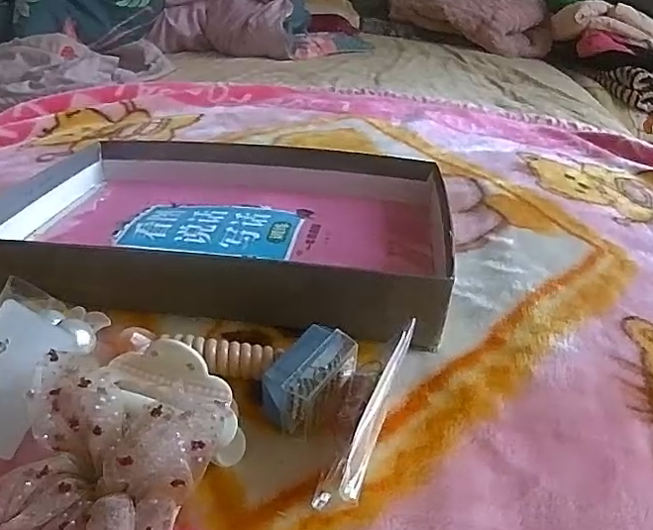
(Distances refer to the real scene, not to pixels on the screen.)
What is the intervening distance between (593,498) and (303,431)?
0.135 meters

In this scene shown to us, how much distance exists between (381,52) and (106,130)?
0.992 m

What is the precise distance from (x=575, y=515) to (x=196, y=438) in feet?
0.527

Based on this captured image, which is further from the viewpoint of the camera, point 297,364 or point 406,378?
point 406,378

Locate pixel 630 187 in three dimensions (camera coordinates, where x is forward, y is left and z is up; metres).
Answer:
(0.638, -0.349, 0.105)

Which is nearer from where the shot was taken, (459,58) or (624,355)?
(624,355)

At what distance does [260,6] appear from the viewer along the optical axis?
4.422 ft

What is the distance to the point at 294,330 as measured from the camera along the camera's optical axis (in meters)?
0.326

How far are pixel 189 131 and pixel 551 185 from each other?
0.399 metres

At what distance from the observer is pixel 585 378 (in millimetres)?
302

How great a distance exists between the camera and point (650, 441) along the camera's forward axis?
0.267m

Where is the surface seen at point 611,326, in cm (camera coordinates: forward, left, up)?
(35.1, -17.9, -2.9)

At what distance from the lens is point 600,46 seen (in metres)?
1.550

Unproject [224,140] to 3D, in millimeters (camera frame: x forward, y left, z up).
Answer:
(652, 106, 138)

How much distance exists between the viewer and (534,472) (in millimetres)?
247

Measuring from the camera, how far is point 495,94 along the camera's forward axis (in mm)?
1111

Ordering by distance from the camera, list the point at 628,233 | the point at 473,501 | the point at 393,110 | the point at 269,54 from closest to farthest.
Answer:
the point at 473,501, the point at 628,233, the point at 393,110, the point at 269,54

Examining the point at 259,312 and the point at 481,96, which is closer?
the point at 259,312

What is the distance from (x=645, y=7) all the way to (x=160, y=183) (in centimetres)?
173.7

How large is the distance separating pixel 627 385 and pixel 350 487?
0.175 m

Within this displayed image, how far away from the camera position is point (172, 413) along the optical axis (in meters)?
0.219

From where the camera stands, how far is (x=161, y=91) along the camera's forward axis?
0.848m

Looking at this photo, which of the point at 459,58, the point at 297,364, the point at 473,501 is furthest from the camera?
the point at 459,58
